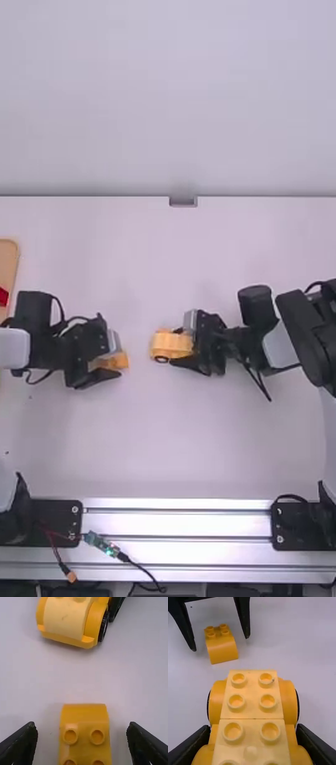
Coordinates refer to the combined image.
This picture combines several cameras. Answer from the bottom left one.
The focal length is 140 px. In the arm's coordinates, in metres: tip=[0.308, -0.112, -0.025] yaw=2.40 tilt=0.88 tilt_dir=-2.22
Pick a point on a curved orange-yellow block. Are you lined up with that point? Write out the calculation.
Curved orange-yellow block: at (85, 715)
Going straight down, the gripper lands at: (81, 730)
Offset right in the picture ≈ 0.004 m
Offset up in the picture ≈ 0.009 m
Picture right, in the arm's axes = (cos(yaw), sin(yaw)) = (cos(2.40), sin(2.40)) = (-0.737, 0.675)
Picture up, in the arm's axes = (-sin(yaw), cos(yaw)) = (-0.675, -0.737)
Move = offset right · picture right + offset up · picture up = 0.004 · (-0.737, 0.675) + 0.009 · (-0.675, -0.737) = (-0.009, -0.004) m
Target = tip + move = (0.308, -0.112) + (-0.009, -0.004) = (0.299, -0.116) m
Length of the move = √((-0.009)² + (-0.004)²) = 0.010 m
Lined up (within 0.02 m)? 0.010 < 0.02, so yes
